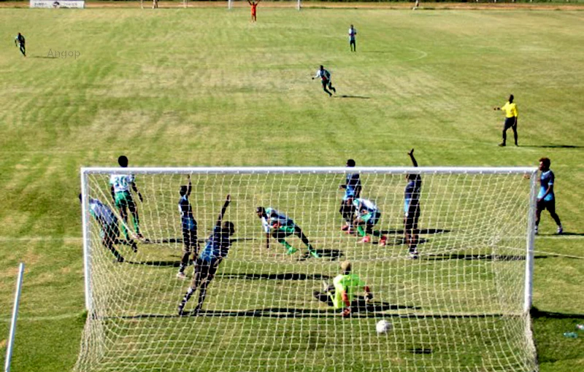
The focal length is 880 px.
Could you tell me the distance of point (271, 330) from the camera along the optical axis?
53.3 feet

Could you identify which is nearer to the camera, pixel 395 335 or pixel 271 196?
pixel 395 335

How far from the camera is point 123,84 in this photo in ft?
141

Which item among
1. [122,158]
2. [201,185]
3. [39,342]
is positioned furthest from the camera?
[201,185]

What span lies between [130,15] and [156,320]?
53.6 m

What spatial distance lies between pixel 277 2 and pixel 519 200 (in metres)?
57.4

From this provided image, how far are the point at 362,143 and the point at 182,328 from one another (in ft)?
55.1

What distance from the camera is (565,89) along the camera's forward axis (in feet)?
136

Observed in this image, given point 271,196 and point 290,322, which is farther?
point 271,196

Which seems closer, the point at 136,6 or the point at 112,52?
the point at 112,52

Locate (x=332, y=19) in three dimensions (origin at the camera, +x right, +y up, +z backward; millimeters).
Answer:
(3062, 12607, -66500)

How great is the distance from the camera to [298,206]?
22406 mm

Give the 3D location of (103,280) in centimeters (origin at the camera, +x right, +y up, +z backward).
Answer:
(-376, -189, -1755)

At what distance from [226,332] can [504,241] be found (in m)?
7.00

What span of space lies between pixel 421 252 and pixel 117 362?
757cm

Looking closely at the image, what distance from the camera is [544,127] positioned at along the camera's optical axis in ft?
114

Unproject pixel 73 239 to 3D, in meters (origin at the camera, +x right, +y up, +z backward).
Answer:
(-5.31, -1.30, -21.36)

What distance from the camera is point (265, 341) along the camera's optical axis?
15828 millimetres

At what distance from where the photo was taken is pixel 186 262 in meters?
18.5

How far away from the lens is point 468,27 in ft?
207

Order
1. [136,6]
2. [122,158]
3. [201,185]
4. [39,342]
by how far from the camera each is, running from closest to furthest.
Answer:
[39,342] < [122,158] < [201,185] < [136,6]

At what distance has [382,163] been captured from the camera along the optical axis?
2883 cm

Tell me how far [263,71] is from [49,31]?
2057 cm
